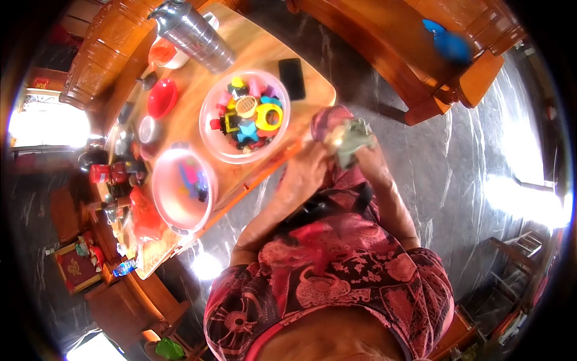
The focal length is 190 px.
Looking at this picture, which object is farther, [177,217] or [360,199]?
[177,217]

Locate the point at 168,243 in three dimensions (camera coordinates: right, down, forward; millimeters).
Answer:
(-555, 287, 691)

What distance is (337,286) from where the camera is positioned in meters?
0.201

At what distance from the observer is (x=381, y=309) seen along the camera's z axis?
0.158 metres

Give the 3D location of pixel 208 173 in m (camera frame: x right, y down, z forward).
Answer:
(-0.236, -0.022, 0.517)

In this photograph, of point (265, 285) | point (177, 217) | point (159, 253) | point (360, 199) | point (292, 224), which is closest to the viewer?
point (265, 285)

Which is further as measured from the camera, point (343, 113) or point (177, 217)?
point (177, 217)

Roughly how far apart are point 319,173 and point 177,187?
0.551 meters

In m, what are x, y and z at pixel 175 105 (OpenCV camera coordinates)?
(-0.471, -0.316, 0.619)

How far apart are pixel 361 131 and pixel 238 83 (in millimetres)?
415

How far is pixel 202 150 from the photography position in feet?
1.974

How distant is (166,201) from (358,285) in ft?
2.211

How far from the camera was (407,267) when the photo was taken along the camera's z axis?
0.220 meters

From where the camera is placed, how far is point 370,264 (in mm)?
238

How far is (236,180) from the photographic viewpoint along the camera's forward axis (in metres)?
0.602

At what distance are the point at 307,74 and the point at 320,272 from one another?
0.559 meters

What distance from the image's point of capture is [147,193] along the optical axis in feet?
2.283

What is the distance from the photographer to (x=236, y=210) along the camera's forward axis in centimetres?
123.0

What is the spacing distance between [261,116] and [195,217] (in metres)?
0.447

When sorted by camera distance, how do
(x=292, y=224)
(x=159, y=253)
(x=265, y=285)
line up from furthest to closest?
(x=159, y=253) → (x=292, y=224) → (x=265, y=285)

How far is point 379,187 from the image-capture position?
31.7 centimetres

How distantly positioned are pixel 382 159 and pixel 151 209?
921 mm
